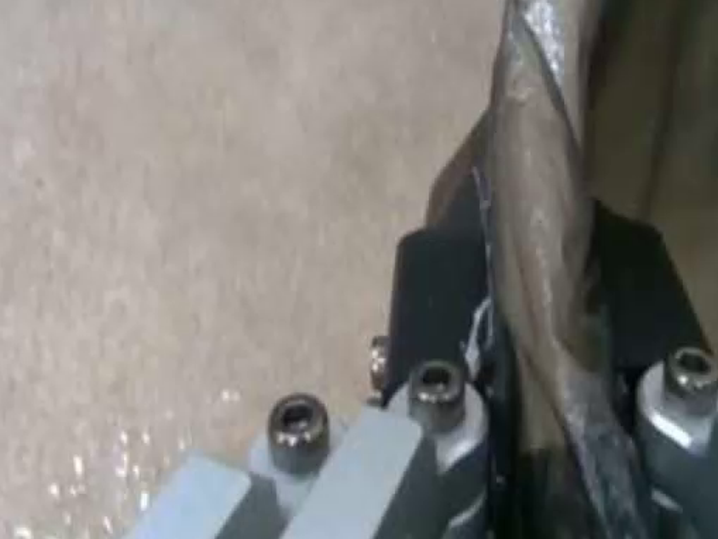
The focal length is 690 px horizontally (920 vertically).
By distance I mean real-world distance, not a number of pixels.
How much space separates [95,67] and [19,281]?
0.099 m

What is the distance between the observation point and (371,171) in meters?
0.371

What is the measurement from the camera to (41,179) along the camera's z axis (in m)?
0.364

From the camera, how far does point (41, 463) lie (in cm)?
31.5

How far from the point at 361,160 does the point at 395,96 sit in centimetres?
3.8

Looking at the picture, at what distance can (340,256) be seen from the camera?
353 millimetres

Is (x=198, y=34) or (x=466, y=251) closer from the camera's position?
(x=466, y=251)

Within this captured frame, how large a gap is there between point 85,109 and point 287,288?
0.134m

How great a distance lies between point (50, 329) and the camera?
336mm

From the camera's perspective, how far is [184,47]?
396 mm

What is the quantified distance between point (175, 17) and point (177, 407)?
0.175m

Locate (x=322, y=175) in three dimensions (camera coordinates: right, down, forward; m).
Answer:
(-0.018, -0.037, 0.369)

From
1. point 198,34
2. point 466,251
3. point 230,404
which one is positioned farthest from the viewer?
point 198,34

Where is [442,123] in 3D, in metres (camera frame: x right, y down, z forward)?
(0.047, -0.061, 0.384)

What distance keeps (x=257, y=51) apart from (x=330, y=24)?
0.146 feet

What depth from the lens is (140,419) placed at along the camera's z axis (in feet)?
1.056

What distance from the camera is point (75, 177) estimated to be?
36.5cm

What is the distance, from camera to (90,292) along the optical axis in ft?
1.126

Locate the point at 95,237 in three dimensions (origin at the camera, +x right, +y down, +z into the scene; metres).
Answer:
(-0.127, -0.012, 0.353)

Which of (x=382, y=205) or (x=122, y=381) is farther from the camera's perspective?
(x=382, y=205)

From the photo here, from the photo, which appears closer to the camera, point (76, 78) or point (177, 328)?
point (177, 328)

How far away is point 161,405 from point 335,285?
8.9 centimetres

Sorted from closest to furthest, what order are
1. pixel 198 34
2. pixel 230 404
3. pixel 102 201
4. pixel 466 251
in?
pixel 466 251 → pixel 230 404 → pixel 102 201 → pixel 198 34
